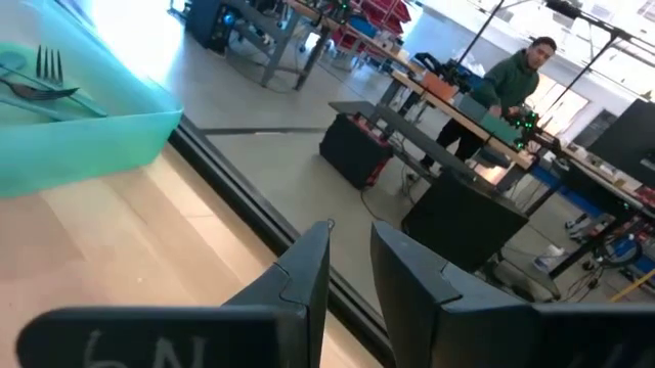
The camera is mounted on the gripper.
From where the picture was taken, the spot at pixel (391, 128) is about 2.7 m away.
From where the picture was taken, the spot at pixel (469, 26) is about 4.3 m away.
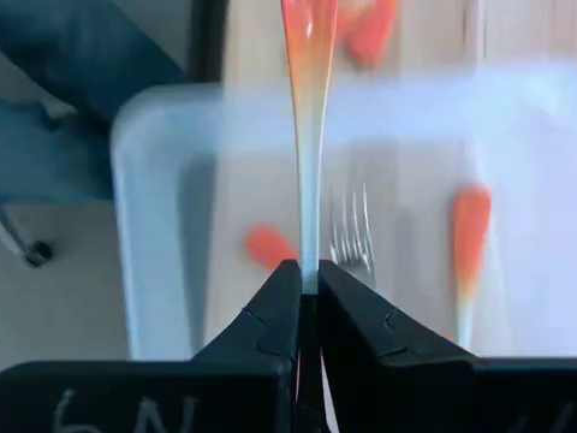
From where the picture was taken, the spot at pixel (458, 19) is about 0.2 m away.
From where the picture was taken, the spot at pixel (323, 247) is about 0.2 m away.
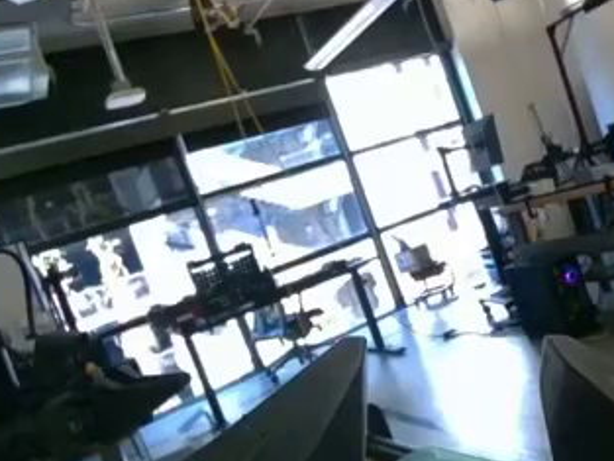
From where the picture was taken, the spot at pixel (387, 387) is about 3.6 m away.
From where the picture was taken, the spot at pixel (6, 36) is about 3.7 m away.
